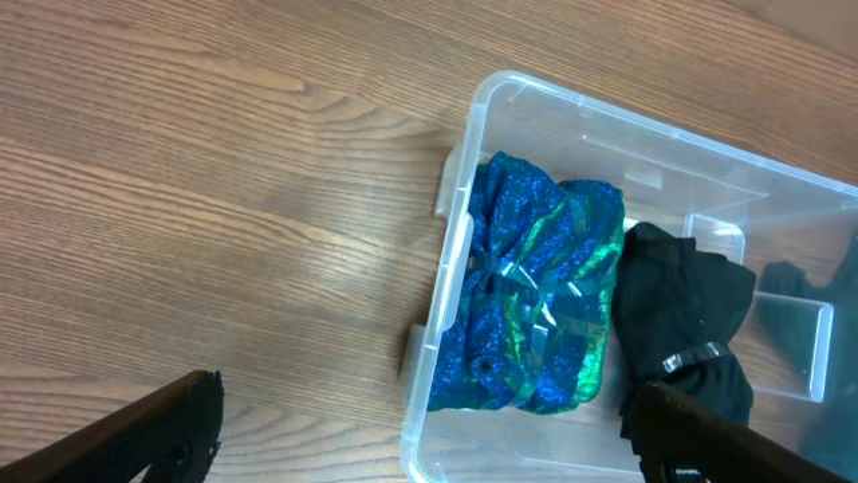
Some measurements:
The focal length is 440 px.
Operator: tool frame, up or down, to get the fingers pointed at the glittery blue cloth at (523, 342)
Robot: down
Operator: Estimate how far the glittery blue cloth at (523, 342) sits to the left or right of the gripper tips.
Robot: 7.2 cm right
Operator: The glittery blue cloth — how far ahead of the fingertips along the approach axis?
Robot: 20.0 cm
